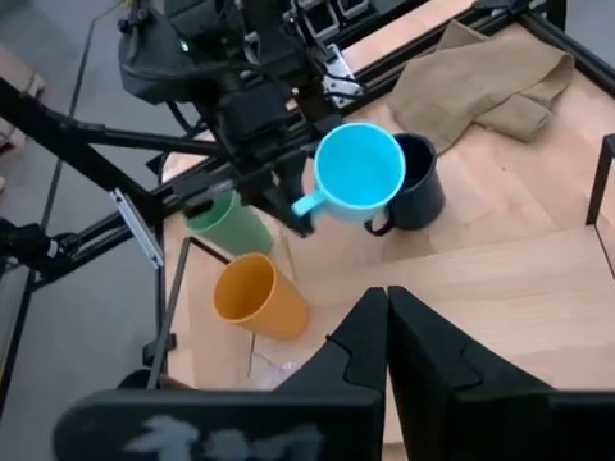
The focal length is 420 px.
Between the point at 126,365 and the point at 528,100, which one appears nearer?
the point at 528,100

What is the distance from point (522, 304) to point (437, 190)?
6.91 inches

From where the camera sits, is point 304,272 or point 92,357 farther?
point 92,357

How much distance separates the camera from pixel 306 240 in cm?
62.7

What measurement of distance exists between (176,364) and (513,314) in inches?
18.43

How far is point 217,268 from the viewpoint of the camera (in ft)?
2.25

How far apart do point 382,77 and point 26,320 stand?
248.9 centimetres

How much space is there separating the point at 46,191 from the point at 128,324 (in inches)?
63.08

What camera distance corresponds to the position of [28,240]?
0.80 meters

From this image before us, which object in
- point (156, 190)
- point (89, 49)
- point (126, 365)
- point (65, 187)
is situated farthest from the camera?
point (89, 49)

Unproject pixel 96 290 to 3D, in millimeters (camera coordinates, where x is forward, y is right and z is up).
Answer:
(2254, -1091, -311)

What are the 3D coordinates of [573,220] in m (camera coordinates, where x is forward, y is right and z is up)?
(0.455, 0.310, 0.011)

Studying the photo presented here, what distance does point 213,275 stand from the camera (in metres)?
0.68

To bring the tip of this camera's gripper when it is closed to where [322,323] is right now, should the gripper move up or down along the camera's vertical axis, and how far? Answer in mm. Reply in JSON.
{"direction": "down", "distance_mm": 91}

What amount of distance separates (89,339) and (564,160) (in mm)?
2171

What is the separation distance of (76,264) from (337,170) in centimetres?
67.7

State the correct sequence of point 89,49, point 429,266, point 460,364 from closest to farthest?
point 460,364 < point 429,266 < point 89,49

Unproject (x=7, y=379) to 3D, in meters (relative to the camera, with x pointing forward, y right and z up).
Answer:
(2.192, -1.494, -0.747)

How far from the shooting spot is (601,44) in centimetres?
154.5

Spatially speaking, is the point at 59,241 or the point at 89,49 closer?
the point at 59,241

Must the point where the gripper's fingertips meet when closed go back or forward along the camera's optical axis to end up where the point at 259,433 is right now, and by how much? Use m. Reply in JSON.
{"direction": "back", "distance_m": 0.072}

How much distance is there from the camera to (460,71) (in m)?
0.61

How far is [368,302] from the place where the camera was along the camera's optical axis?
3.64 inches

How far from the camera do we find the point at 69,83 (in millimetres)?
3827

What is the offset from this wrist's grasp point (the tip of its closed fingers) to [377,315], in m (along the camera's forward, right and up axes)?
(-0.024, -0.006, 0.002)

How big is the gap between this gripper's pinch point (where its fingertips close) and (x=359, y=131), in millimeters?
305

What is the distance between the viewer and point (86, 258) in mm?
850
